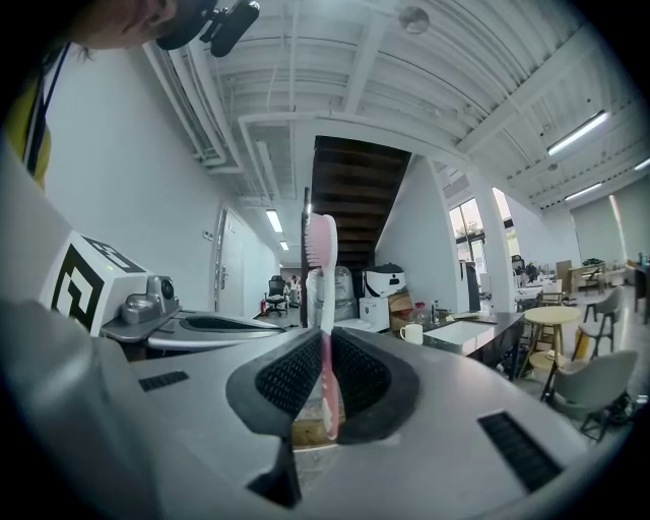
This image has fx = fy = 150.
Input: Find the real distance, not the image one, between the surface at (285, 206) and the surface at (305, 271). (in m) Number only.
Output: 1.44
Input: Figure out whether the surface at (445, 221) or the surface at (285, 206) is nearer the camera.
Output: surface at (445, 221)
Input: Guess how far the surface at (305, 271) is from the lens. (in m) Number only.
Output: 2.92
